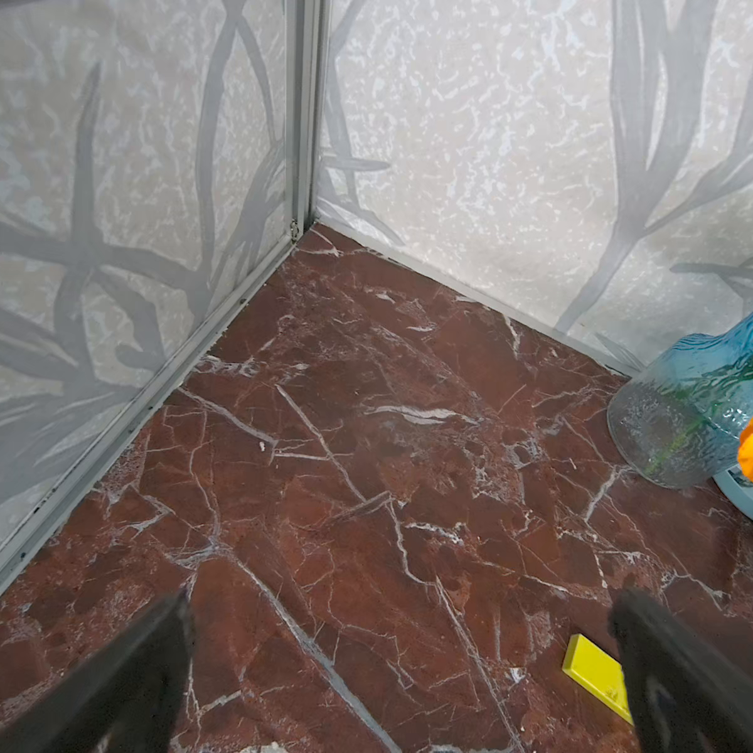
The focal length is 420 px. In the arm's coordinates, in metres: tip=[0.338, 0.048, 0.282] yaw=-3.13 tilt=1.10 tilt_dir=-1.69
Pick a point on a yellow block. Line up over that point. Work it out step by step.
Yellow block: pixel (592, 667)
Going straight down, the gripper lands at: (313, 670)
Offset right in the picture: about 0.226 m
Offset up in the picture: about 0.001 m
Picture right, in the arm's axes = (cos(yaw), sin(yaw)) = (cos(-3.13), sin(-3.13)) = (-1.000, -0.012)
Picture up, in the arm's axes = (-sin(yaw), cos(yaw)) = (0.012, -1.000)
Move = offset right * picture right + offset up * picture up = 0.226 * (-1.000, -0.012) + 0.001 * (0.012, -1.000) = (-0.226, -0.004) m
New position = tip + move = (0.338, 0.048) + (-0.226, -0.004) = (0.112, 0.044) m
Length of the move = sqrt((-0.226)^2 + (-0.004)^2) = 0.226 m
Lined up to begin with (within 0.02 m)? 0.226 >= 0.02, so no
